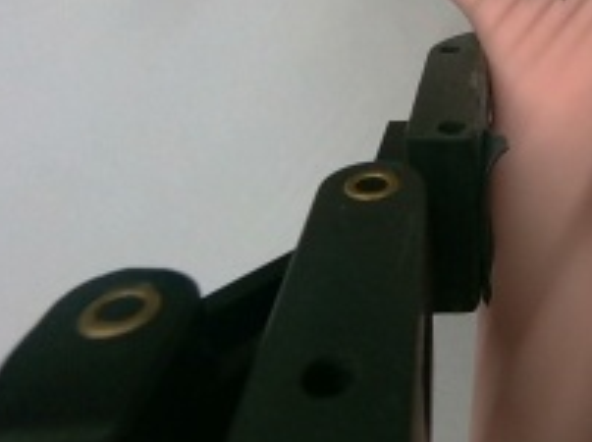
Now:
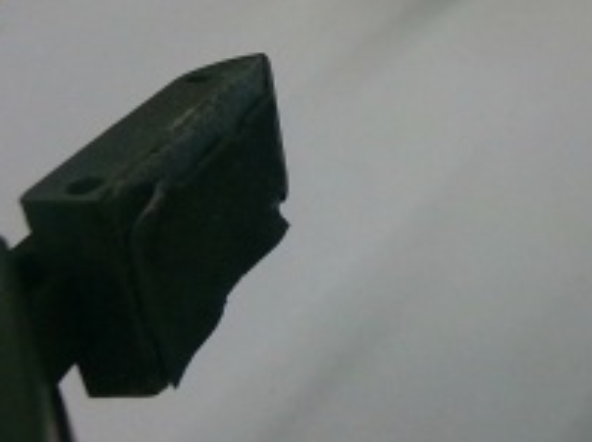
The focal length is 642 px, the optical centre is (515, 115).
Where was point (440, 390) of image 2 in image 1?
out of view
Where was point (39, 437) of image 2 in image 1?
on the gripper
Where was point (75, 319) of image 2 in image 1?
on the gripper
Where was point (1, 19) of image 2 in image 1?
out of view
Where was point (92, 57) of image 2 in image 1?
out of view
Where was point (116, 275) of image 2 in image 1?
on the gripper
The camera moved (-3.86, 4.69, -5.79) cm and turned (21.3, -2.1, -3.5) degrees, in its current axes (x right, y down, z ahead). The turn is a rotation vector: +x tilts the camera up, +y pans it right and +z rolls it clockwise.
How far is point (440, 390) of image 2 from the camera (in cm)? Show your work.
In image 1: out of view, so can't triangulate
Depth by eye ≈ 14.4 cm
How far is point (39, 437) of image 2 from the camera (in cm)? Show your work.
In image 1: it moves with the camera, so can't triangulate
Depth by eye ≈ 4.6 cm
